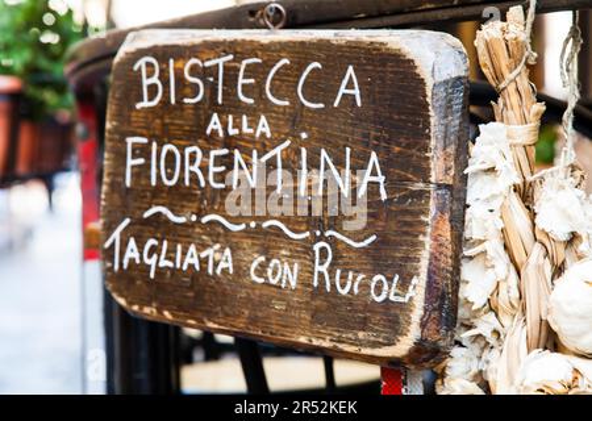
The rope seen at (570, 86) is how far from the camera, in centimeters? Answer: I'd estimate 122.9 cm.
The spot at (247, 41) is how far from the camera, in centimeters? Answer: I'd estimate 135.7 cm.
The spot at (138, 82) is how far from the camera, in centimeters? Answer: I'd estimate 147.2 cm.
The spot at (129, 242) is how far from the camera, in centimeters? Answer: I'd estimate 148.0 cm.
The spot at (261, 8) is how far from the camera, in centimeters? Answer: I'd estimate 140.8 cm.
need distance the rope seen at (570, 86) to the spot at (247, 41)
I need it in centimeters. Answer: Straight line: 32.8 cm.
